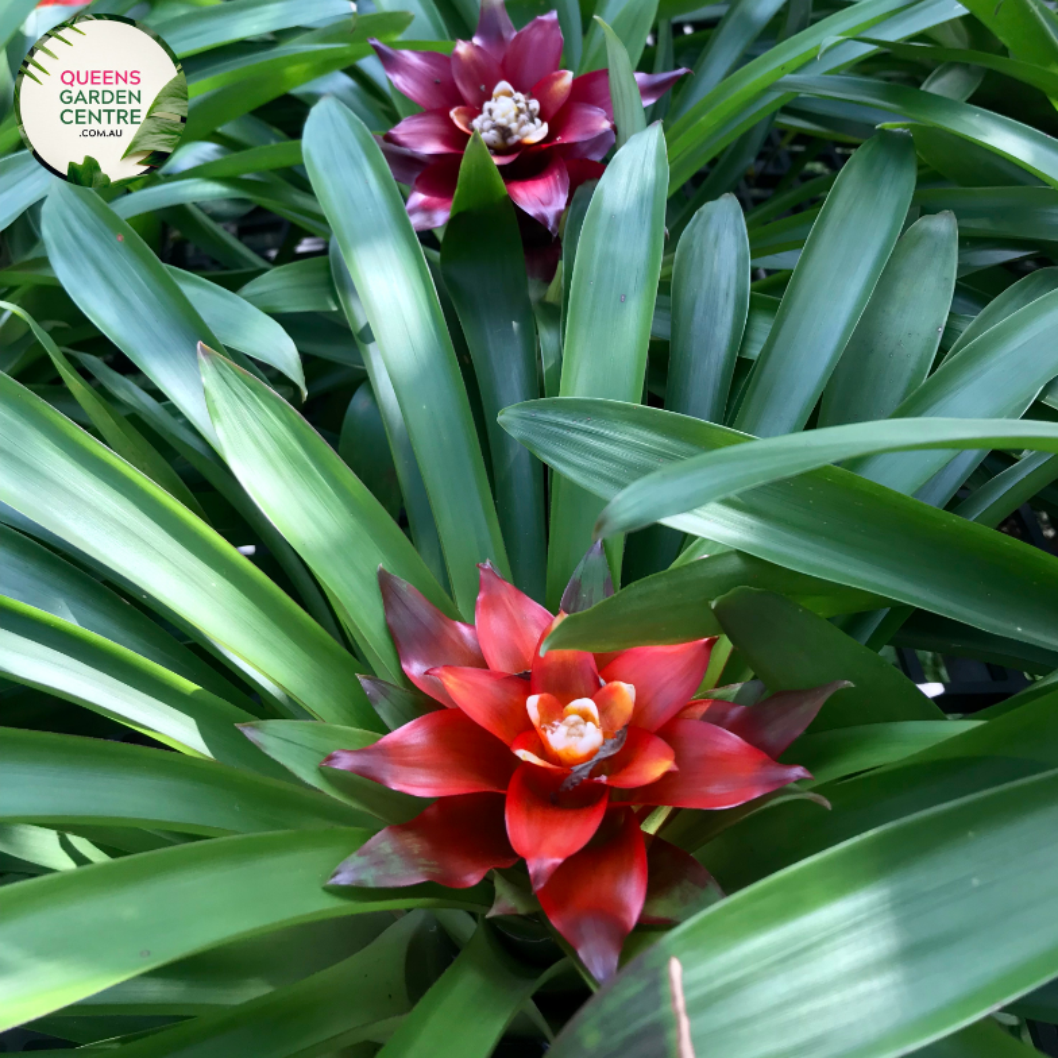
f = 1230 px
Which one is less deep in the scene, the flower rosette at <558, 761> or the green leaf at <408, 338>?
flower rosette

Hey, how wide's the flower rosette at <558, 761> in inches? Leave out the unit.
5.5

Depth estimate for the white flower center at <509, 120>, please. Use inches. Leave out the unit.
20.6

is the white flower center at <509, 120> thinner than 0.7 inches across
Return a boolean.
False

